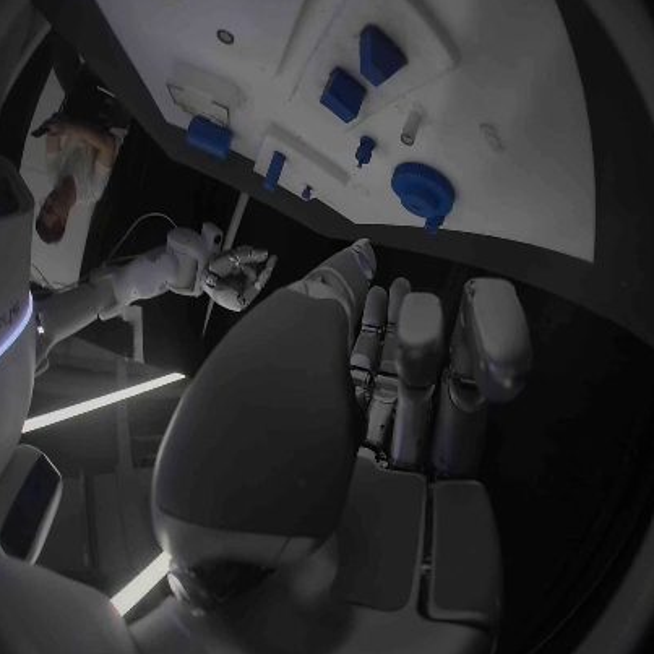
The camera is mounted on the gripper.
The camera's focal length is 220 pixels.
Query: Hey, which is nearer the camera, the spot at pixel (385, 189) or the spot at pixel (328, 228)?
Result: spot at pixel (385, 189)
Query: Which is the more faraway one, the spot at pixel (229, 176) or the spot at pixel (296, 75)?
Result: spot at pixel (229, 176)
Query: camera to the spot at pixel (240, 99) longer than camera to the spot at pixel (464, 117)? Answer yes or no.
Result: yes
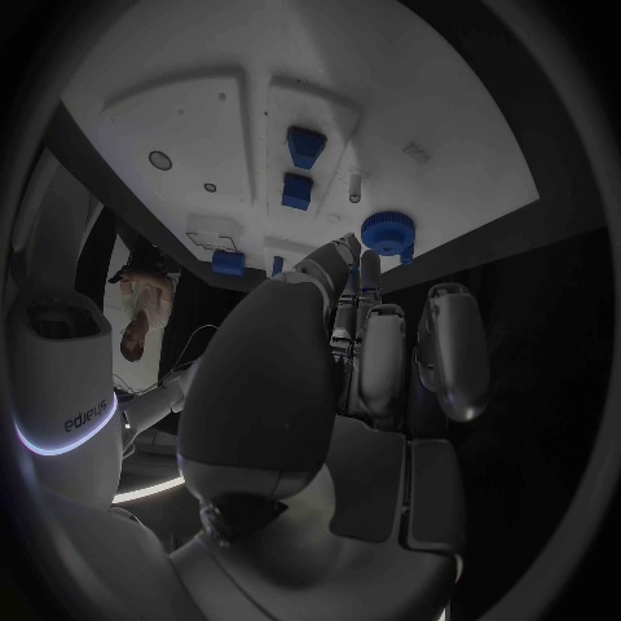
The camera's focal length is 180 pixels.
Query: Hey, which is nearer the camera, the spot at pixel (400, 142) or the spot at pixel (344, 208)?
Result: spot at pixel (400, 142)
Query: Which is the more faraway one, the spot at pixel (414, 245) or the spot at pixel (362, 139)?
Result: spot at pixel (414, 245)
Query: camera to the spot at pixel (206, 250) longer than camera to the spot at pixel (327, 166)? Answer yes or no.
Result: yes
